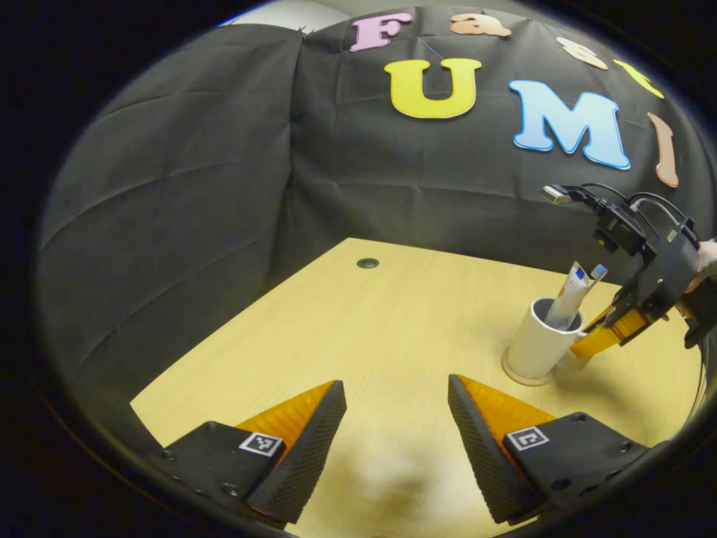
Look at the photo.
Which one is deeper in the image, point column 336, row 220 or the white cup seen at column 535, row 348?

point column 336, row 220

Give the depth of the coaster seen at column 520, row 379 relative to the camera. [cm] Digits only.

25.8

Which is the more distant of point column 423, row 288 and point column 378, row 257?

point column 378, row 257

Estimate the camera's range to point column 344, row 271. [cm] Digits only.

62.5

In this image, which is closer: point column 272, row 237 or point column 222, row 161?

point column 222, row 161

